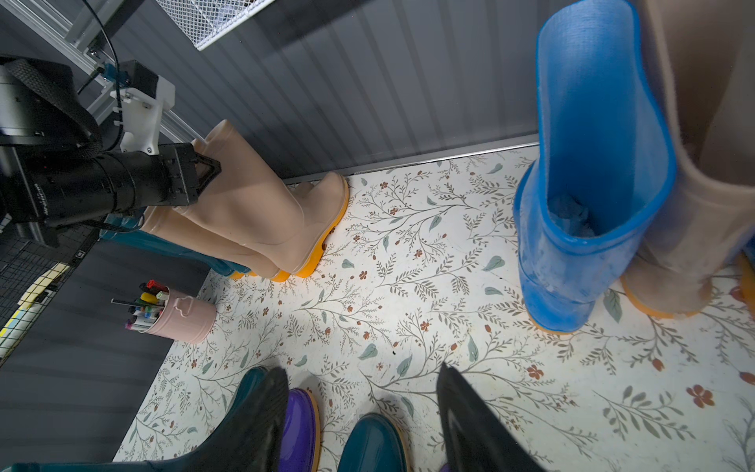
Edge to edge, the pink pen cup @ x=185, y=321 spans 10.5 cm.
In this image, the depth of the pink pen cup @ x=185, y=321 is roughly 56.9 cm.
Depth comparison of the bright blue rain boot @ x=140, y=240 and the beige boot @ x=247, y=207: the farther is the bright blue rain boot.
